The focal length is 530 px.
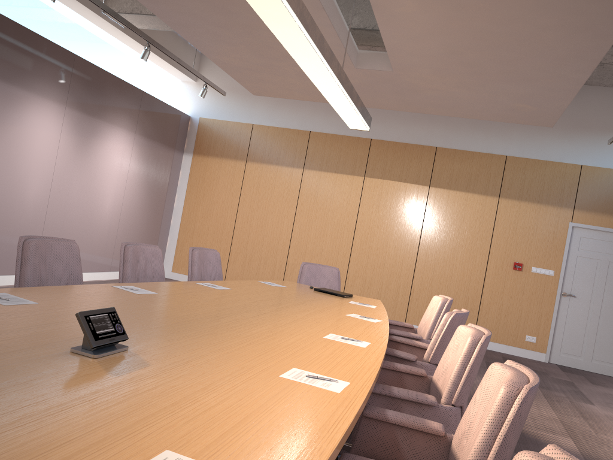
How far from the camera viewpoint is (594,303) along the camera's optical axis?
7944mm

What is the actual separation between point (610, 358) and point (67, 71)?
8600mm

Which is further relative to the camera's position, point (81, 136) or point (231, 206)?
point (231, 206)

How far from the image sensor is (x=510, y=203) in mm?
8292

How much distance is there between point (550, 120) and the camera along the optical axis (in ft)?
20.4

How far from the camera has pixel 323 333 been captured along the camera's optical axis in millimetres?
2939

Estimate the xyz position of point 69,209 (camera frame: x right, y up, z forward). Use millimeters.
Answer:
(-3257, 276, 7302)

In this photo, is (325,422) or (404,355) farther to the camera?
(404,355)

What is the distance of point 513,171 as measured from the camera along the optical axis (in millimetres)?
8306

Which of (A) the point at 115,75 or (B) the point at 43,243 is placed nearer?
(B) the point at 43,243

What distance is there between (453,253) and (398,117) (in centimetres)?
243

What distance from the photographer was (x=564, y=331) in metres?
8.04

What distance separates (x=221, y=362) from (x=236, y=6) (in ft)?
11.7

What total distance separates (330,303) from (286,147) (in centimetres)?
544

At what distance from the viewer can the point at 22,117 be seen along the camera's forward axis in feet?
20.6

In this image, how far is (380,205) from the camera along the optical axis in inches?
348

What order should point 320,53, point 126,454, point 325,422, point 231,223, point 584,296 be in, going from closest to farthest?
1. point 126,454
2. point 325,422
3. point 320,53
4. point 584,296
5. point 231,223

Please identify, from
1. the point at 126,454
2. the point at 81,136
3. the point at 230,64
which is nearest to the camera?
the point at 126,454

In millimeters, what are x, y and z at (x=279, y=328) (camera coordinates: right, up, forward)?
(-147, -531, 2861)

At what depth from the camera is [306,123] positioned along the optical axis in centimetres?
928

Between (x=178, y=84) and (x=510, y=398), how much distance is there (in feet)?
30.9

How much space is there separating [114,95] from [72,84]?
0.87m

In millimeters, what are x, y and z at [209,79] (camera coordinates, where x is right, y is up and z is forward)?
(-1792, 2790, 9839)
